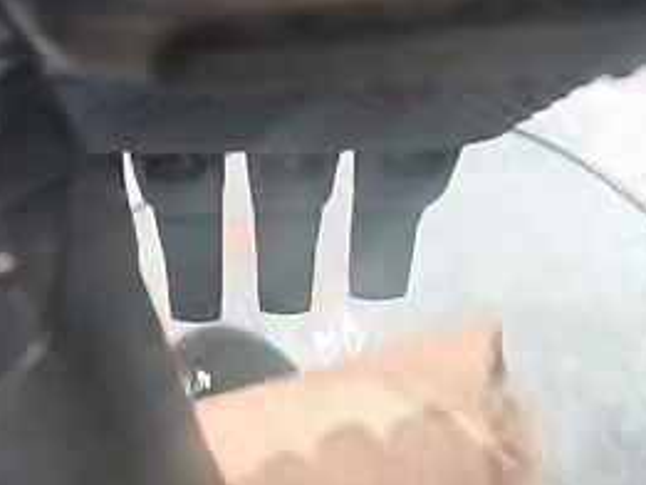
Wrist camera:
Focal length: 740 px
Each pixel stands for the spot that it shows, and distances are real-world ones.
- line length the point at (154, 112) to the point at (223, 122): 0.7 cm
- dist the point at (525, 40) to the point at (149, 481): 4.8 cm
- the point at (149, 471) depth value: 6.7 cm
- Distance (the point at (149, 471), the point at (273, 30)): 4.0 cm
- camera-to-point at (397, 246) distance: 12.5 cm
- viewer distance to the point at (525, 40): 5.9 cm
- viewer distance to the point at (149, 481): 6.7 cm
